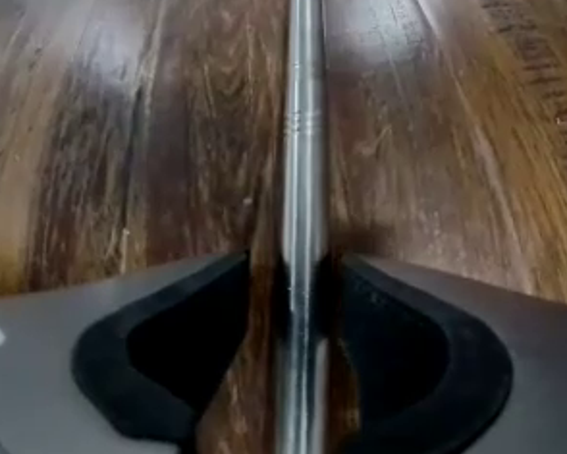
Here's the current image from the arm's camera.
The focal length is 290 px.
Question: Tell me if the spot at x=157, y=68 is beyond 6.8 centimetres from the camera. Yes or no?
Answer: yes

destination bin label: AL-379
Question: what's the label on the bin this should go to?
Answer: the bin label is AL-379.

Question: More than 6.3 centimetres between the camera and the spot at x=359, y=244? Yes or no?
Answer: yes

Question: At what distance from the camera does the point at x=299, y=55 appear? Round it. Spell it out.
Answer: thirteen centimetres

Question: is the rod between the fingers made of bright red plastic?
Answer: no, it's silver and looks like shiny metal.

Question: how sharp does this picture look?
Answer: a bit soft and blurry

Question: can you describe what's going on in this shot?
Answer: a shiny silver rod runs up the middle of the view over a brown wooden surface. two black gripper fingertips on grey mounts sit on either side of it near the bottom.

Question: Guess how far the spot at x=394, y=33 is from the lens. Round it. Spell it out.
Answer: twelve centimetres

